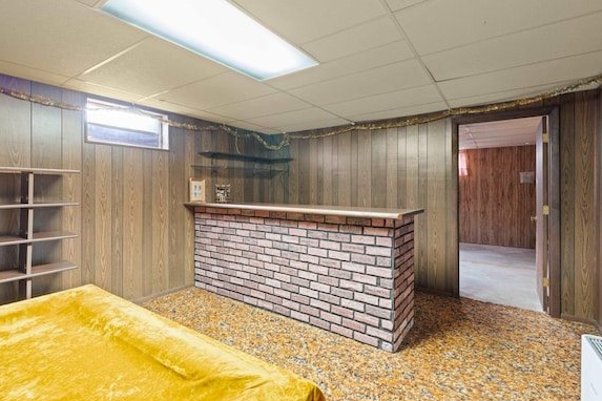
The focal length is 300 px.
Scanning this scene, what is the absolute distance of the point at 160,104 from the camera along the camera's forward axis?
319 cm

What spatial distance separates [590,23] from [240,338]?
10.5 feet

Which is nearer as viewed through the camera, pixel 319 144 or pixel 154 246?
pixel 154 246

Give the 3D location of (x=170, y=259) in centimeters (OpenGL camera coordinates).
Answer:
(-157, -71, -364)

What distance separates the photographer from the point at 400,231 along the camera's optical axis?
8.01 feet

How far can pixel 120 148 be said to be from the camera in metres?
3.13

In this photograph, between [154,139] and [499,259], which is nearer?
[154,139]

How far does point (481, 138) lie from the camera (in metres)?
5.70

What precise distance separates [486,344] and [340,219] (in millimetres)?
1576

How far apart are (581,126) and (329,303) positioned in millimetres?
2941

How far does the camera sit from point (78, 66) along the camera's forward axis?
2193mm

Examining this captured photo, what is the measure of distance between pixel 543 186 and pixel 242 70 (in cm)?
324

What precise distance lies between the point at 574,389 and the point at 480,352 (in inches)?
21.8

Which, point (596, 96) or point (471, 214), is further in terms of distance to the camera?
point (471, 214)

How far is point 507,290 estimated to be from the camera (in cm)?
393

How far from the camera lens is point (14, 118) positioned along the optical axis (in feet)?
8.10

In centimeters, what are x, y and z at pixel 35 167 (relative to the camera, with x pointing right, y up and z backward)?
(-230, 29, -259)

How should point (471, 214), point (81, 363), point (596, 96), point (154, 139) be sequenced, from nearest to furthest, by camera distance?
point (81, 363)
point (596, 96)
point (154, 139)
point (471, 214)

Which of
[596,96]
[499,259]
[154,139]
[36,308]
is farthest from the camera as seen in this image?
[499,259]

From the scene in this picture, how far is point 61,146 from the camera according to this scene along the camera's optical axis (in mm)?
2735

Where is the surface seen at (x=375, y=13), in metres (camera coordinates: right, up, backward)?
(0.39, 0.98, -1.53)

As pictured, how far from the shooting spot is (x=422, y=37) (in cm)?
178

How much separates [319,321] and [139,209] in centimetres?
228
